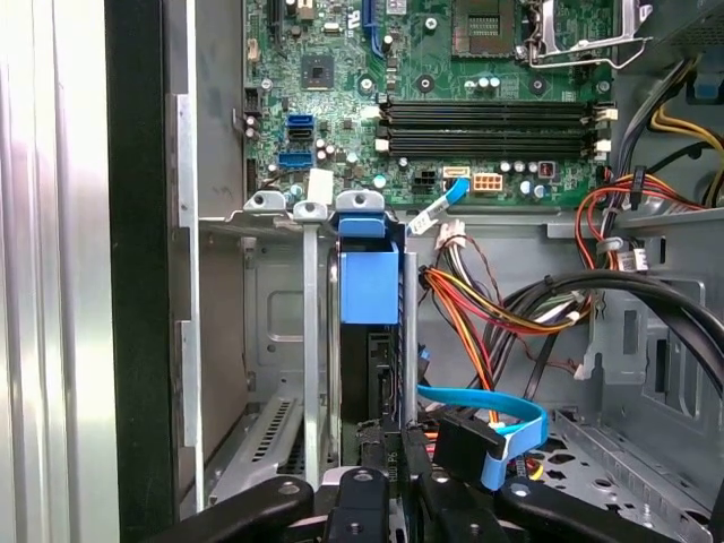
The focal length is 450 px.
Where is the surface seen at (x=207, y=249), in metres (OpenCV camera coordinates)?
(-0.081, -0.014, 0.234)

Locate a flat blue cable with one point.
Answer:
(529, 429)

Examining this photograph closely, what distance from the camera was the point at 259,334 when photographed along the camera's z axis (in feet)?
1.058

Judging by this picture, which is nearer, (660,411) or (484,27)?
(660,411)

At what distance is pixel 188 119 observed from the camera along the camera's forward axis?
15.2 cm

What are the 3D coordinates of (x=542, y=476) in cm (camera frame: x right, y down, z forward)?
(9.8, 10.8, 24.1)

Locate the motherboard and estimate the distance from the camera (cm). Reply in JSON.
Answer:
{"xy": [453, 67], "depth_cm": 30.0}

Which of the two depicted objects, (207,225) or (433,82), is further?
(433,82)

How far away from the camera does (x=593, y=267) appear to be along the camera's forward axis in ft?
0.945

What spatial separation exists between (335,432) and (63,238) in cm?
27.0

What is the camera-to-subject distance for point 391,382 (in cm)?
17.4

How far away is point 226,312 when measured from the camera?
27.0 cm

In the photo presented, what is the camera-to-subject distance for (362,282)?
0.541 feet

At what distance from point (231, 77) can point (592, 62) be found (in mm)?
233

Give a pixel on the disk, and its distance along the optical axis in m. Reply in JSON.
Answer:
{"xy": [370, 328], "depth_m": 0.170}

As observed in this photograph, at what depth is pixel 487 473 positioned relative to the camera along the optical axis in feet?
0.367

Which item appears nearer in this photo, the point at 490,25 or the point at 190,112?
the point at 190,112

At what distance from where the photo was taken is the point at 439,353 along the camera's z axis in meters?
0.322

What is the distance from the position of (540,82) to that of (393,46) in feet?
0.335

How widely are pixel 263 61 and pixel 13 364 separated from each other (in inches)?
11.21
